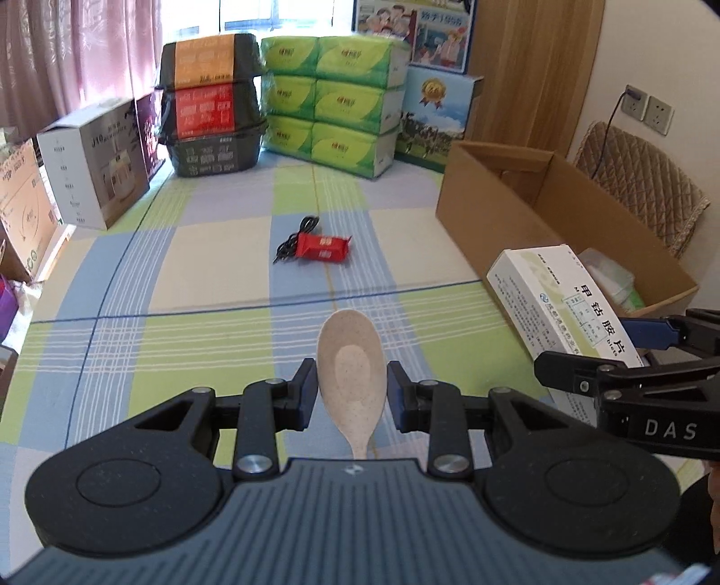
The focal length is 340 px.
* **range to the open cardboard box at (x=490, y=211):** 14.1 inches.
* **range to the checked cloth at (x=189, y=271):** 14.9 inches.
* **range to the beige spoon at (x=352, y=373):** 6.0 inches.
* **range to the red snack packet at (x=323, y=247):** 15.5 inches.
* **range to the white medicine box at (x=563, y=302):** 6.3 inches.
